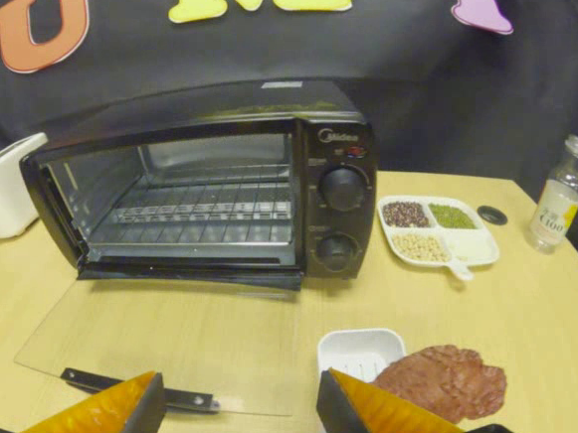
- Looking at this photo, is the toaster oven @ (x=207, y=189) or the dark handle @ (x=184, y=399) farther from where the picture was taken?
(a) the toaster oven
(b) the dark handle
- (a) the toaster oven
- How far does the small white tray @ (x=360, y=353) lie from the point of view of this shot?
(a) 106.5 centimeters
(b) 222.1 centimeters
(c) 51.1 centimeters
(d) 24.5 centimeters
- (d) 24.5 centimeters
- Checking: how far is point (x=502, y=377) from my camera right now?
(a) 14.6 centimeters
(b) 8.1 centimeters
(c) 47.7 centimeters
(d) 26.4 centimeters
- (a) 14.6 centimeters
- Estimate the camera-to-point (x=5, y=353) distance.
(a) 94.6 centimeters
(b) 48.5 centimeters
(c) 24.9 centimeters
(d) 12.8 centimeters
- (c) 24.9 centimeters
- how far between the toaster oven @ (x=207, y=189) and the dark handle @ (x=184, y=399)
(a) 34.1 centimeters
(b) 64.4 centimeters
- (a) 34.1 centimeters
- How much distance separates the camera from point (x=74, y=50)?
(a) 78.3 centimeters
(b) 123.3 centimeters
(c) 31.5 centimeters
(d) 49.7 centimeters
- (d) 49.7 centimeters
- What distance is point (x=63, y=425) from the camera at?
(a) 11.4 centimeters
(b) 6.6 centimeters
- (b) 6.6 centimeters
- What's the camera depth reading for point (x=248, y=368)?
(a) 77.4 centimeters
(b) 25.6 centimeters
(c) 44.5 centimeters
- (b) 25.6 centimeters
